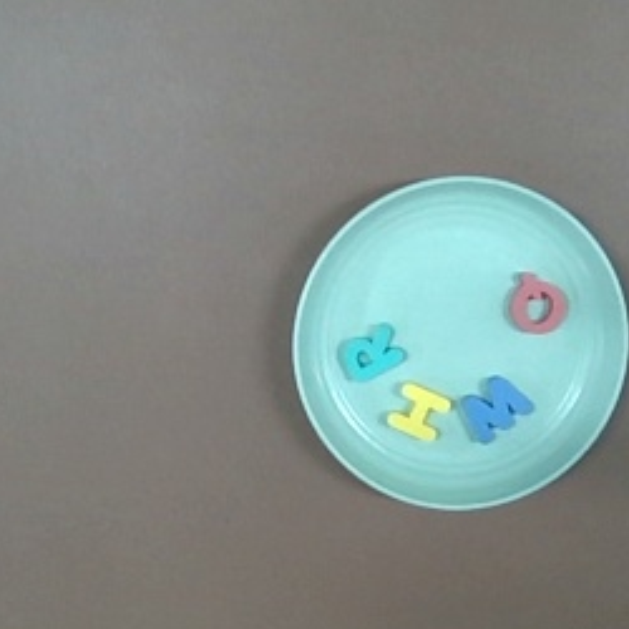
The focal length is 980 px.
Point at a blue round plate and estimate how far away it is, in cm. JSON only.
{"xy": [416, 310], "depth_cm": 59.4}
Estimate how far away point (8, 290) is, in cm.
58.8
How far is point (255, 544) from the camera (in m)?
0.62
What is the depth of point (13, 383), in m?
0.60
